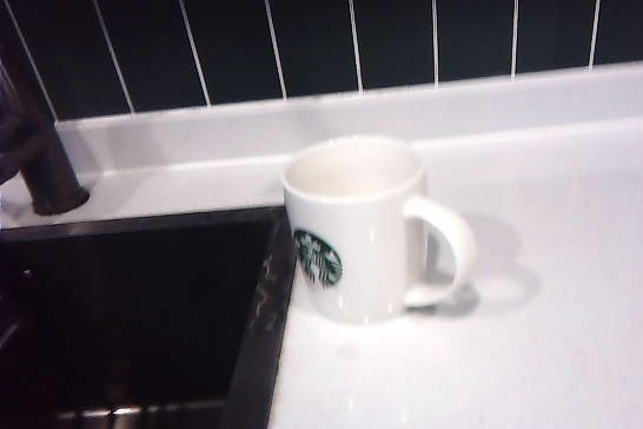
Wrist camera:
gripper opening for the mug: 0.092m
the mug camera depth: 0.289m
